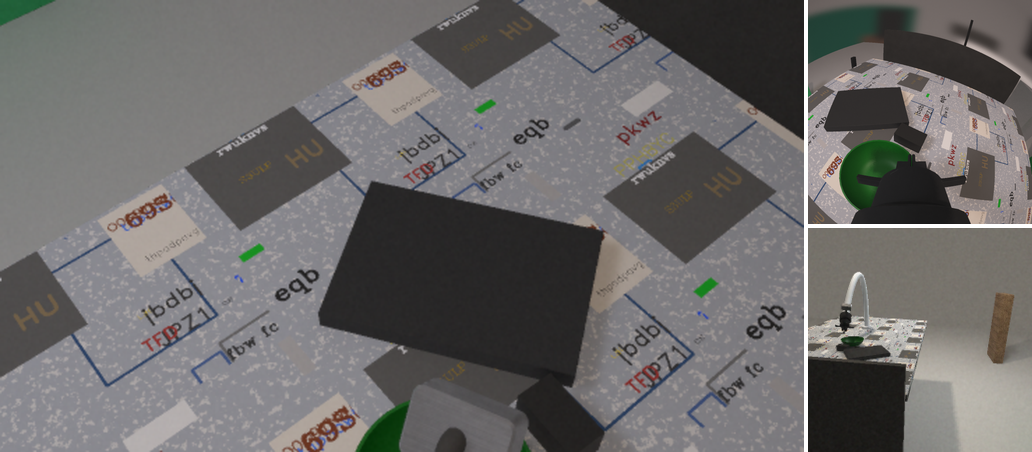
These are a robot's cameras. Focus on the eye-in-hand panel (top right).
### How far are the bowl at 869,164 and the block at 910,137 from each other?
4.0 inches

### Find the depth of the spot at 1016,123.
15.5 inches

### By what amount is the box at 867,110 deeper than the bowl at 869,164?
3.0 inches

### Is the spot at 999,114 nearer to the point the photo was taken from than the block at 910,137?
No

